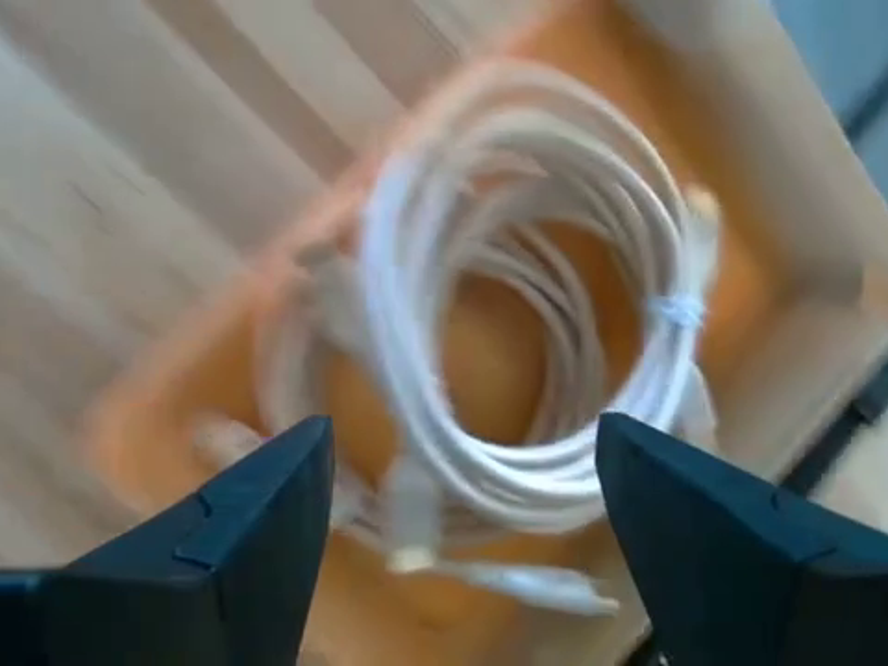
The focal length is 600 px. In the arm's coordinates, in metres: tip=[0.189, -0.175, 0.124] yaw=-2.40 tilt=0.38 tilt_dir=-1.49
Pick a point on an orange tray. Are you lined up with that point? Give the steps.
Orange tray: pixel (816, 241)
Spot straight below the gripper: (403, 387)
Error right in the image ~ 0.190 m
Error up in the image ~ 0.049 m
Image right, in the arm's axes = (cos(yaw), sin(yaw)) = (cos(-2.40), sin(-2.40)) = (-0.737, -0.675)
Image up, in the arm's axes = (-sin(yaw), cos(yaw)) = (0.675, -0.737)
Move = error right * image right + error up * image up = 0.190 * (-0.737, -0.675) + 0.049 * (0.675, -0.737) = (-0.107, -0.164) m
New position = tip + move = (0.189, -0.175) + (-0.107, -0.164) = (0.082, -0.339) m
Length of the move = sqrt((-0.107)**2 + (-0.164)**2) = 0.196 m
Lined up (within 0.02 m)? 0.196 >= 0.02, so no
